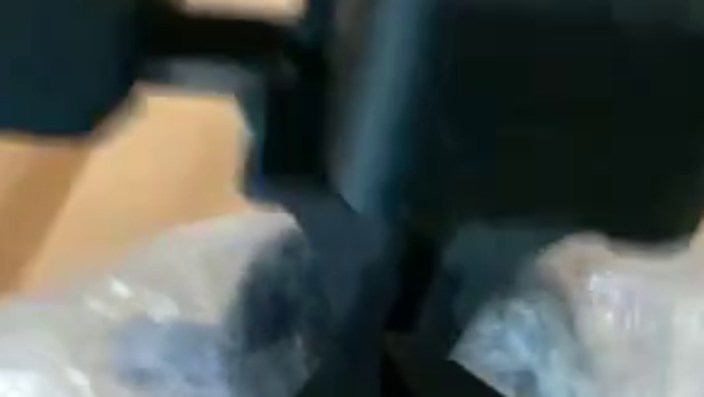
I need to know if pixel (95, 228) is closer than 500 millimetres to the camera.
Yes
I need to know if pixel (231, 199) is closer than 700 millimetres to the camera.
Yes
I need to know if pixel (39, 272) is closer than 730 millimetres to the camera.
Yes
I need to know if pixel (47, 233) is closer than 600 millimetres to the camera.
Yes
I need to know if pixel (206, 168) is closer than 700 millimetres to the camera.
Yes
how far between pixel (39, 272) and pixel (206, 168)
About 7.7 centimetres
